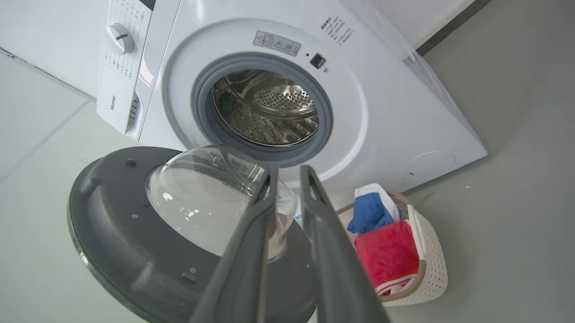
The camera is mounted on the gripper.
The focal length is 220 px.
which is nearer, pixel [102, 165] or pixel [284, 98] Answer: pixel [102, 165]
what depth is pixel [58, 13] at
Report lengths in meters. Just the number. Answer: 0.985
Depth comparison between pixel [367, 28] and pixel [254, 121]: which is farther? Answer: pixel [254, 121]
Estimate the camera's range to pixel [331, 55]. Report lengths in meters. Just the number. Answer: 0.398
